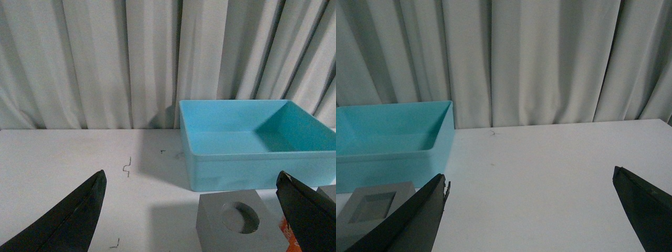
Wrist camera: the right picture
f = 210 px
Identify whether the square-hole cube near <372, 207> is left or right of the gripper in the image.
left

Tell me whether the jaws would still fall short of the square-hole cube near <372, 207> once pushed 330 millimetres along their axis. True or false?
False

